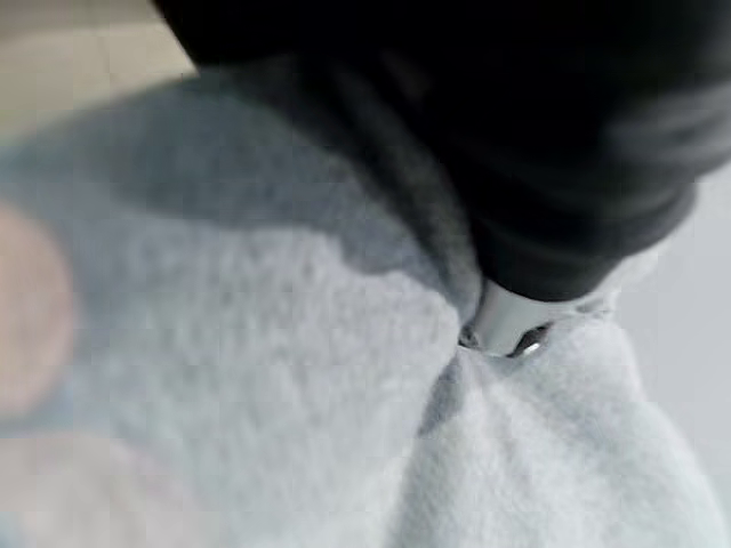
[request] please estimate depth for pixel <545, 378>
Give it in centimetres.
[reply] About 10.1 cm.
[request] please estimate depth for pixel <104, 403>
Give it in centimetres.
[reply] Pixel <104, 403> sits about 5.9 cm away.
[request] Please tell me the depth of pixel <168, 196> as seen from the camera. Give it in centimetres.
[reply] Estimated at 6.8 cm.
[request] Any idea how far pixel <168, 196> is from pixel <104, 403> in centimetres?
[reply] About 3.8 cm, straight-line.
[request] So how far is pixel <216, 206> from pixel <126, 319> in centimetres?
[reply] Close to 2.6 cm.
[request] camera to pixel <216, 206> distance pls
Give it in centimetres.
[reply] Looks like 7.0 cm.
